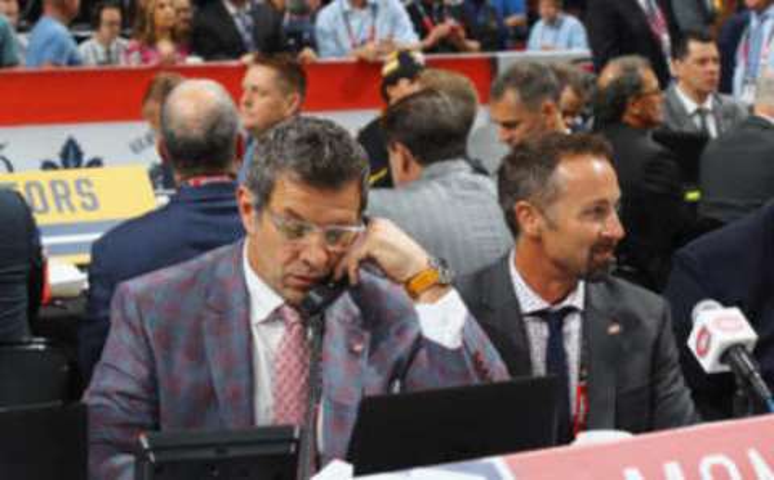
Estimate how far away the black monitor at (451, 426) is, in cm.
264.1
